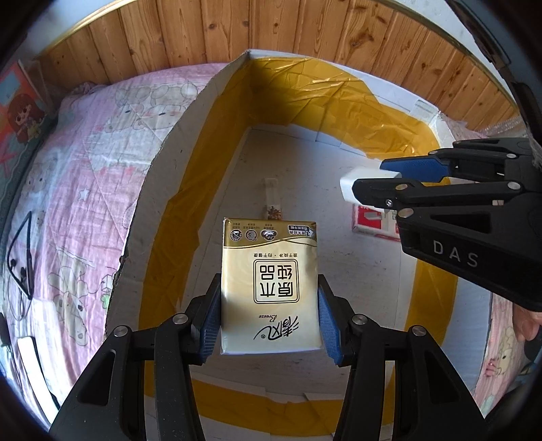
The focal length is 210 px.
Operator: Now find how far the tissue pack located at (269, 288) is from pixel (361, 199). Answer in a sentence.
Robot: Measured in 3D, the distance from pixel (361, 199) to the tissue pack located at (269, 288) is 9 centimetres.
Operator: Okay, pixel (341, 66) versus pixel (293, 249): which one's closer to the camera? Answer in a sentence.
Robot: In this photo, of pixel (341, 66) and pixel (293, 249), the one closer to the camera is pixel (293, 249).
Operator: I'm trying to figure out if the tissue pack located at (269, 288) or pixel (273, 114) is closer to the camera. Which? Answer in a sentence.
Robot: The tissue pack located at (269, 288) and pixel (273, 114) differ in depth, and the closer of them is the tissue pack located at (269, 288).
Operator: i need the depth for pixel (299, 385)
Answer in a sentence.
Robot: The estimated depth of pixel (299, 385) from the camera is 16 centimetres.
Operator: What is the distance between the camera and pixel (271, 287)? Tell me briefly.
Robot: The distance from the camera to pixel (271, 287) is 10 centimetres.
Operator: What's the distance to pixel (193, 375) from the camera position? Tell me briefly.
Robot: The camera is separated from pixel (193, 375) by 15 centimetres.
Operator: What is the Euclidean distance between pixel (193, 375) and pixel (271, 287)? Tell me briefly.
Robot: As the crow flies, pixel (193, 375) to pixel (271, 287) is 13 centimetres.
